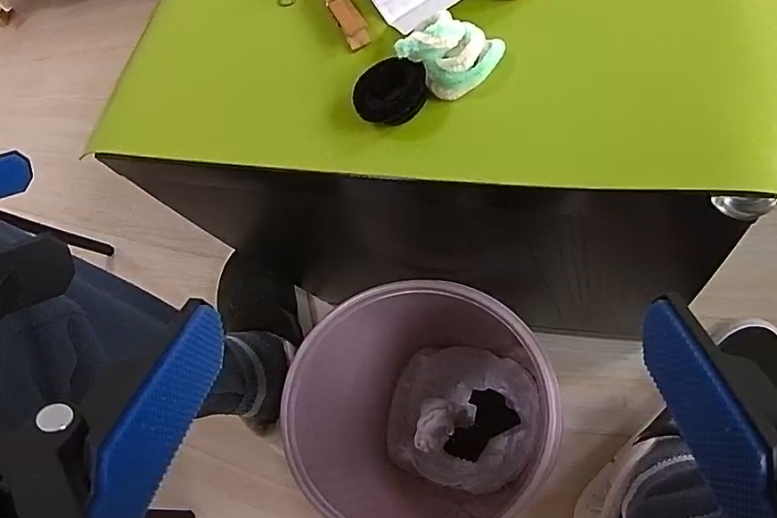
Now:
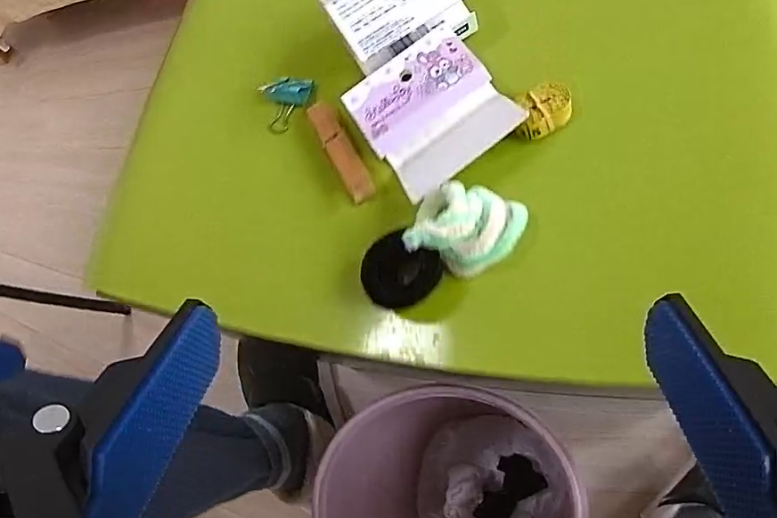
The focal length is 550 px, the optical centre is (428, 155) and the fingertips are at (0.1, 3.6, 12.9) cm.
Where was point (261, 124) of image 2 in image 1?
[270, 0]
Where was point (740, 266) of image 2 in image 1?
[698, 98]
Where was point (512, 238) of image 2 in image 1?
[491, 64]
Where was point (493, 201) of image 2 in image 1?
[474, 31]
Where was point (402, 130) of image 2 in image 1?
out of view
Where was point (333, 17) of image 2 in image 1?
out of view
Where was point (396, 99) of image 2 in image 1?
out of view
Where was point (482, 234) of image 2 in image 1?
[464, 52]
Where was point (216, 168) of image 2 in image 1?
[225, 36]
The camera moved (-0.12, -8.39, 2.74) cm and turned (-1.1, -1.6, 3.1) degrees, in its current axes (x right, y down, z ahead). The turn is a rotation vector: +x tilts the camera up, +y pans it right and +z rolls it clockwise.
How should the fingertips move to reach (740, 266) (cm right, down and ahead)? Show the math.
Same point in image 1: (698, 98)
Lens distortion: too large to triangulate
Depth ≈ 19.7 cm
Right of the camera ≈ 12.9 cm
Down from the camera ≈ 4.5 cm
From the fingertips = (right, down, depth) − fingertips = (12.9, 4.5, 19.7) − (0.1, 3.6, 12.9) = (12.8, 0.9, 6.8) cm
Between the fingers? no
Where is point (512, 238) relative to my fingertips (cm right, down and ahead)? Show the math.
Same point in image 1: (491, 64)
Lens distortion: small
Corrected for the turn = (491, 64) rotated by (1.1, 1.6, -3.1) degrees = (502, 49)
Parallax in y = 49 − 238 = -189 px
Pixels from centre = 49 − 155 = -106 px
Depth = (focal length × move down − pixels from centre × move ahead) / parallax = (550 × (-8.39) − (-106) × 2.74) / (-189) = (-4614.5 − (-290.44)) / (-189) = -4324.06 / (-189) = 22.9 cm
Right of the camera = (x − centre x) × depth / focal length = (512 − 428) × 22.9 / 550 = 3.5 cm
Down from the camera = (y − centre y) × depth / focal length = (238 − 155) × 22.9 / 550 = 3.5 cm
From the fingertips = (right, down, depth) − fingertips = (3.5, 3.5, 22.9) − (0.1, 3.6, 12.9) = (3.4, -0.1, 10.0) cm
Between the fingers? no
